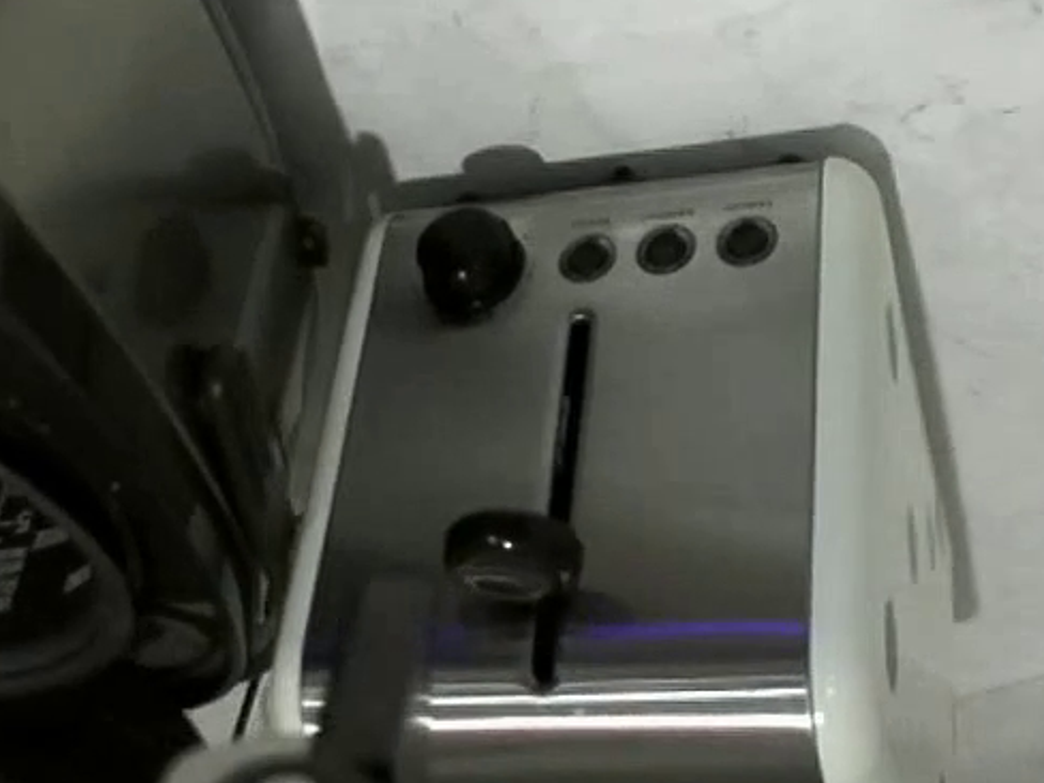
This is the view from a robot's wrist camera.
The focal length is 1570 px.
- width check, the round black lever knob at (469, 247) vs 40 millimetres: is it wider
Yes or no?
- no
